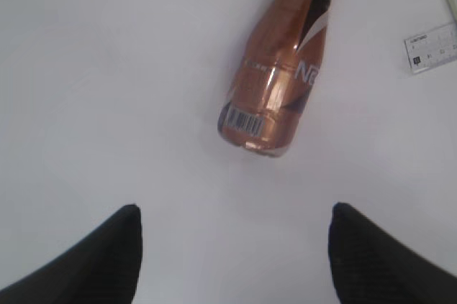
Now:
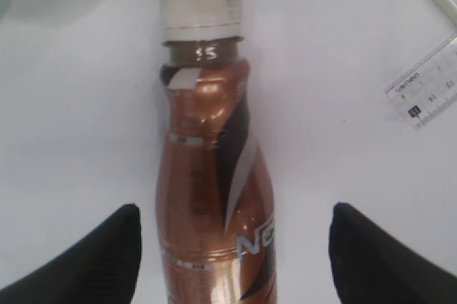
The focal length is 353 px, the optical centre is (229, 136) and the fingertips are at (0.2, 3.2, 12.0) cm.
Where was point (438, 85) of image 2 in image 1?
[435, 49]
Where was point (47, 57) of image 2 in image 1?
out of view
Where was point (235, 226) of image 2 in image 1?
[303, 53]
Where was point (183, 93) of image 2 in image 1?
out of view
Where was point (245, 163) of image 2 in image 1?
[320, 22]
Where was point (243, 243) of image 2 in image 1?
[302, 67]
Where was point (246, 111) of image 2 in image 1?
[330, 0]
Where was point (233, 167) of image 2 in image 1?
[315, 19]
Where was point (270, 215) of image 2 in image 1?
[318, 66]
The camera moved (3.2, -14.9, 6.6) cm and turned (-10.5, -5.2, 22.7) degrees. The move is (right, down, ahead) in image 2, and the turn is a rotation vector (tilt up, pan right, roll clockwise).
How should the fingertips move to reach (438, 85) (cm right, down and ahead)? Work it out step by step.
In image 1: (435, 49)
Lens distortion: small
Corrected for the turn = (435, 49) rotated by (10.5, 5.2, -22.7) degrees = (429, -123)
Shift in y = -123 - 85 = -208 px
Pixels from centre = -123 - 136 = -259 px
Depth = (focal length * move down - pixels from centre * move ahead) / shift = (353 * (-14.9) - (-259) * 6.6) / (-208) = (-5259.7 - (-1709.4)) / (-208) = -3550.3 / (-208) = 17.1 cm
Right of the camera = (x - centre x) * depth / focal length = (438 - 229) * 17.1 / 353 = 10.1 cm
Down from the camera = (y - centre y) * depth / focal length = (85 - 136) * 17.1 / 353 = -2.5 cm
From the fingertips = (right, down, depth) - fingertips = (10.1, -2.5, 17.1) - (0.2, 3.2, 12.0) = (9.9, -5.7, 5.1) cm
Between the fingers? no
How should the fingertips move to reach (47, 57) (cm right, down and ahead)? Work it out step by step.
In image 1: out of view, so can't triangulate
Estimated depth: about 17.2 cm
Right of the camera: about -8.7 cm
Down from the camera: about -3.8 cm
From the fingertips = (right, down, depth) - fingertips = (-8.7, -3.8, 17.2) - (0.2, 3.2, 12.0) = (-8.9, -7.0, 5.2) cm
Between the fingers? no
